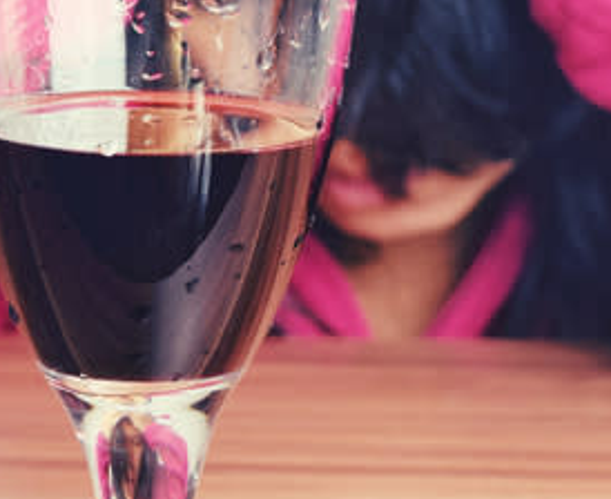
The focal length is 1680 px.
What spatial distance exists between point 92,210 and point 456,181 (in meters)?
0.78

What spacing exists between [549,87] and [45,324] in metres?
0.77

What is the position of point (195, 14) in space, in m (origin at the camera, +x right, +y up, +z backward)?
(-0.03, 0.06, -0.41)

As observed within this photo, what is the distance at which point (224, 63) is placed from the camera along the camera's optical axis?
0.41 m

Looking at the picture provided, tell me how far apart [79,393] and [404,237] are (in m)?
0.85

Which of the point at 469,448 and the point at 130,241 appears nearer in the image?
the point at 130,241

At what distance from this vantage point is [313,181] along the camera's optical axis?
0.46m

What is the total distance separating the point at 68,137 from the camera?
42 centimetres

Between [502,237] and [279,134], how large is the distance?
84 centimetres

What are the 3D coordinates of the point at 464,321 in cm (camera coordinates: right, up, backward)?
(12, -5, -124)

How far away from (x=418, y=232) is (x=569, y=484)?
57 centimetres

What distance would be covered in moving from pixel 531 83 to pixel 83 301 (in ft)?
2.46

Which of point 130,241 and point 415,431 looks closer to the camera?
point 130,241

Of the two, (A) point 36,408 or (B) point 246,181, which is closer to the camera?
(B) point 246,181

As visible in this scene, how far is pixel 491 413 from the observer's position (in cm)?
80

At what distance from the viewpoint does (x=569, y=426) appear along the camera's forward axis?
2.57ft

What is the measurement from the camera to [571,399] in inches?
32.7

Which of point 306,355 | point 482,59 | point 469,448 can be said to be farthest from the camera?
point 482,59

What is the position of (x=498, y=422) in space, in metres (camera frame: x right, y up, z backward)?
(0.09, -0.08, -0.79)

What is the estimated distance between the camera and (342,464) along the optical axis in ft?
2.33

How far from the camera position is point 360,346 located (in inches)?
36.0

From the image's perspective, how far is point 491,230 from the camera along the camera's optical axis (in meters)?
1.28

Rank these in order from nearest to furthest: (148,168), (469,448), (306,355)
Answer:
(148,168) → (469,448) → (306,355)
